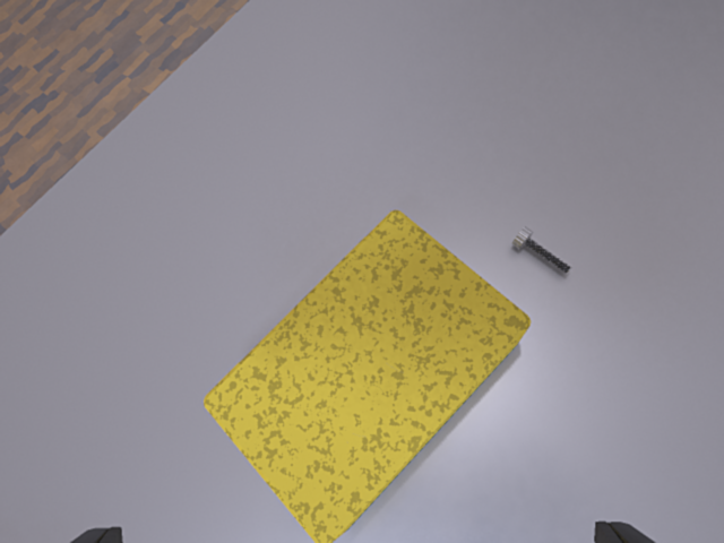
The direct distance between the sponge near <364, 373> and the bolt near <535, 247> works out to 0.09 metres.
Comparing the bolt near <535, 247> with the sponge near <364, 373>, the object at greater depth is the bolt.
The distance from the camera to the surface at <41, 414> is 0.23 metres.
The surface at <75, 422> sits 0.23 metres from the camera.
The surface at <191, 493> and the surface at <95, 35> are 1.68 metres apart.
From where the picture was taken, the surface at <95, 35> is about 1.50 metres away.
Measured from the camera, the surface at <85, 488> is 0.22 metres away.
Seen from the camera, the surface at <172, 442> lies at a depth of 0.22 metres.
